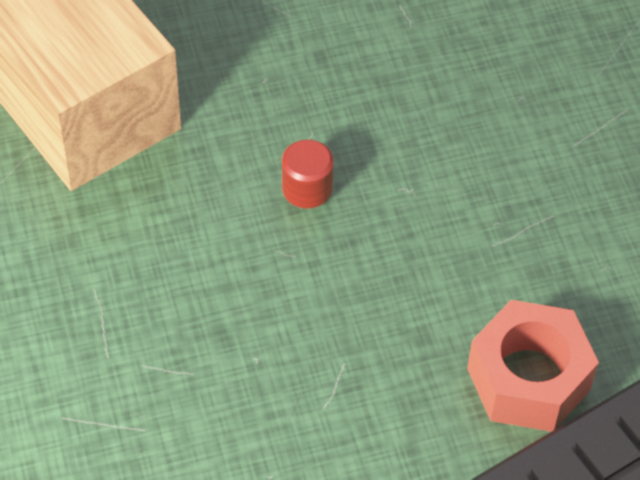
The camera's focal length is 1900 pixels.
How far does the nut located at column 541, row 337 lie from the point of view of this shot? Use a full sentence.
Answer: Measured from the camera, the nut located at column 541, row 337 is 677 millimetres away.
Need depth of the cylinder located at column 307, row 173 from the camera. Use a full sentence.
Answer: The photo places the cylinder located at column 307, row 173 at a depth of 702 millimetres.
Find the distance between the spot at pixel column 570, row 400 and the camera. Use a full sentence.
Answer: Judging by eye, the spot at pixel column 570, row 400 is 660 millimetres from the camera.
Say the depth of the spot at pixel column 73, row 152. Use a full sentence.
Answer: Measured from the camera, the spot at pixel column 73, row 152 is 703 millimetres away.
